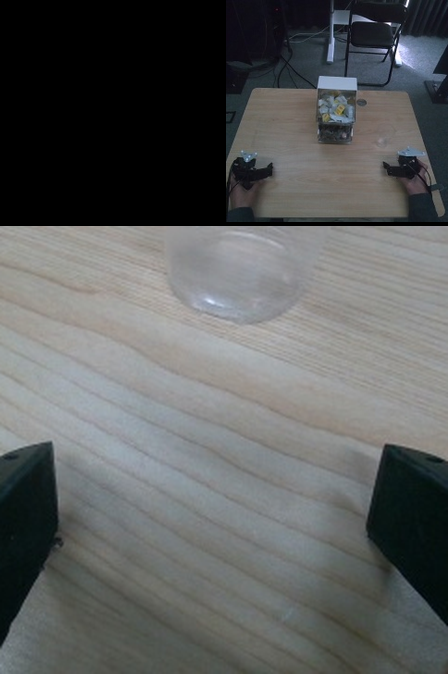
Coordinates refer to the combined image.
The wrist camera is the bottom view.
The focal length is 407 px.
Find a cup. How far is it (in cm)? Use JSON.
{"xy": [243, 267], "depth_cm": 14.5}
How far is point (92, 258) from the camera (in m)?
0.150
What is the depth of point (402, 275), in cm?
14.5
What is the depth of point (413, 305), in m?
0.138
